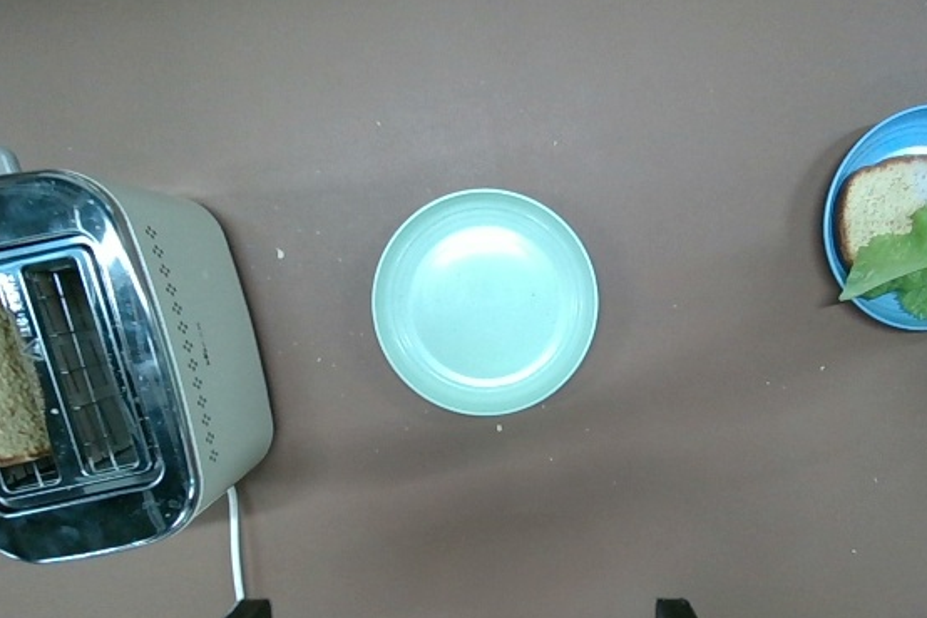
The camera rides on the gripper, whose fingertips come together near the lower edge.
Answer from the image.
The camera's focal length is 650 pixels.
Q: Would the gripper have to move left or right to meet the bread at (5, 402)? Tell me briefly.
A: The bread at (5, 402)? left.
Q: Would the gripper have to move left or right to meet the toaster at (112, 277)? Tell me briefly.
A: The toaster at (112, 277)? left.
Q: After a 5 in push forward along its pointing axis, is the end effector still shy of the toaster at (112, 277)?
A: Yes
Q: Along the approach axis only, how far from the fingertips to the bread at (5, 402)? (in inches) Tell me briefly.
A: 9.6 in from the fingertips.
Q: What's the fingertip-to-target distance if the target is the blue plate at (486, 293)? (in inches) Tell me briefly.
A: 17.4 in.
